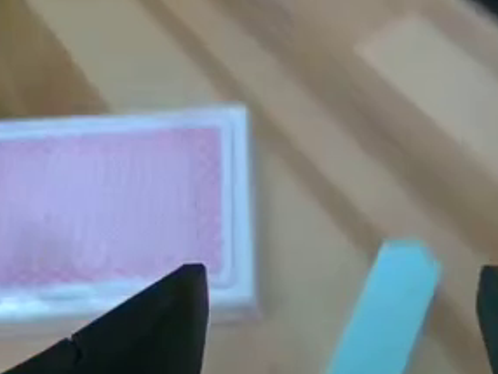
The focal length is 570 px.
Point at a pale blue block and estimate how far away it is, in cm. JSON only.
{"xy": [376, 345], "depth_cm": 13.1}
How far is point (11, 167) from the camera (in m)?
0.172
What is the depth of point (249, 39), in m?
0.222
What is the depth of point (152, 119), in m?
0.181
